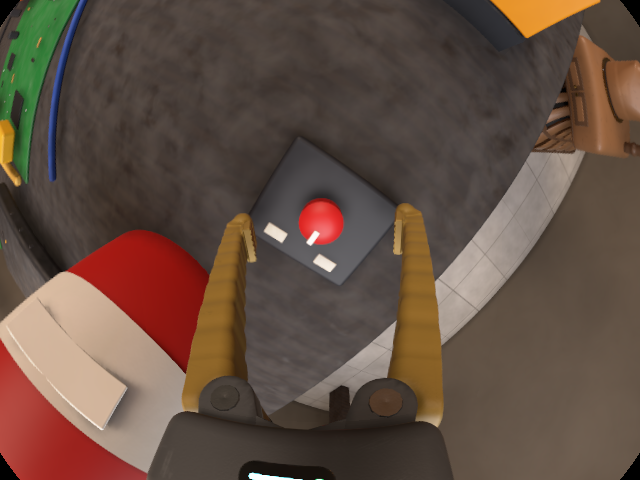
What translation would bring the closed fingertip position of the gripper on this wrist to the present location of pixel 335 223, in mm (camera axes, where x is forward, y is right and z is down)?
(5, 12, -3)

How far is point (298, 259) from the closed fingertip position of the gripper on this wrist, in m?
0.070

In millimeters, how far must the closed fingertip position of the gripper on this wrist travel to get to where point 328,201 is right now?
29

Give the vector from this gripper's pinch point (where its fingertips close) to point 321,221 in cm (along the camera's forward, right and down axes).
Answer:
(0.3, -0.2, -0.5)

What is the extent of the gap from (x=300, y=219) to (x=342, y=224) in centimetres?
4.5

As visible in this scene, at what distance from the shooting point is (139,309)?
7.34 inches

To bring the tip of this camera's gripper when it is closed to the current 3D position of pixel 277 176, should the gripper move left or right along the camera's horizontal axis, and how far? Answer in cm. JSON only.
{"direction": "left", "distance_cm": 5.0}

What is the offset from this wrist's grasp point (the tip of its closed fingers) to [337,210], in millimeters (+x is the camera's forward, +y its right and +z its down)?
(6, 14, -17)

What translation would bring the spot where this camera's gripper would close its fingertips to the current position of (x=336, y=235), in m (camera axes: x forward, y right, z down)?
(0.014, 0.014, 0.009)

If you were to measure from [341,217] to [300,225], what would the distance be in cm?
4.4

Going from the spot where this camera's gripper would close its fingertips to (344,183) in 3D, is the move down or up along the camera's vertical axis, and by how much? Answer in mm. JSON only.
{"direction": "up", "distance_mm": 47}

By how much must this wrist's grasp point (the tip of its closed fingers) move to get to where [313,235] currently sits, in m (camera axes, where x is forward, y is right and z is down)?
(0.006, -0.011, 0.010)

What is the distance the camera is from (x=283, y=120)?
0.234 meters

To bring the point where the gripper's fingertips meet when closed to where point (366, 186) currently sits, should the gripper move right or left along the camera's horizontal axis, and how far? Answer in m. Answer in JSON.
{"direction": "right", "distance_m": 0.047}

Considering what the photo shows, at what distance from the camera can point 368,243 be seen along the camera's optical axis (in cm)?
27.2

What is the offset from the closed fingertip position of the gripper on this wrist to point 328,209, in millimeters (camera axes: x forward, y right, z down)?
(1, 5, -17)

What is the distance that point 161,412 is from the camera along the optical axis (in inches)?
5.57

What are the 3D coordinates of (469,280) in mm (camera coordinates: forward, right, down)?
(1215, 926, 251)

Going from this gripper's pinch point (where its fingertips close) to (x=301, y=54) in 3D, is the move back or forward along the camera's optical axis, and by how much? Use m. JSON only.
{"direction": "back", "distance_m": 0.031}

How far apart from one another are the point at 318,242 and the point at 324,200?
4.6 cm
